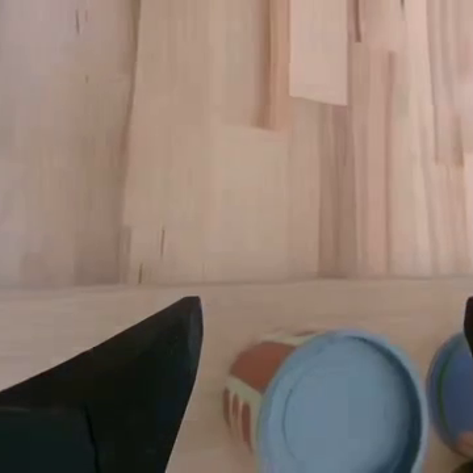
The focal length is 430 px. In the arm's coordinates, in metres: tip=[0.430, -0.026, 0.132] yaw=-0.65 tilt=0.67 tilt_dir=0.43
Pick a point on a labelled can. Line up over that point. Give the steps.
Labelled can: at (325, 398)
Where the gripper would land: (247, 322)
Offset right in the picture ≈ 0.016 m
Offset up in the picture ≈ -0.028 m
Picture right, in the arm's axes = (cos(yaw), sin(yaw)) = (cos(-0.65), sin(-0.65)) = (0.796, -0.605)
Picture up, in the arm's axes = (-sin(yaw), cos(yaw)) = (0.605, 0.796)
Move = offset right × picture right + offset up × picture up = 0.016 × (0.796, -0.605) + (-0.028) × (0.605, 0.796) = (-0.004, -0.032) m
New position = tip + move = (0.430, -0.026) + (-0.004, -0.032) = (0.426, -0.058) m
Length of the move = √((-0.004)² + (-0.032)²) = 0.032 m
Lined up before moving (within 0.02 m)? 0.032 ≥ 0.02, so no
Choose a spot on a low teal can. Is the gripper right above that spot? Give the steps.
Low teal can: at (465, 419)
Where the gripper would land: (247, 322)
Offset right in the picture ≈ 0.097 m
Offset up in the picture ≈ -0.043 m
Picture right, in the arm's axes = (cos(yaw), sin(yaw)) = (cos(-0.65), sin(-0.65)) = (0.796, -0.605)
Picture up, in the arm's axes = (-sin(yaw), cos(yaw)) = (0.605, 0.796)
Move = offset right × picture right + offset up × picture up = 0.097 × (0.796, -0.605) + (-0.043) × (0.605, 0.796) = (0.051, -0.093) m
New position = tip + move = (0.430, -0.026) + (0.051, -0.093) = (0.481, -0.119) m
Length of the move = √(0.051² + (-0.093)²) = 0.106 m
Lined up (within 0.02 m)? 0.106 ≥ 0.02, so no
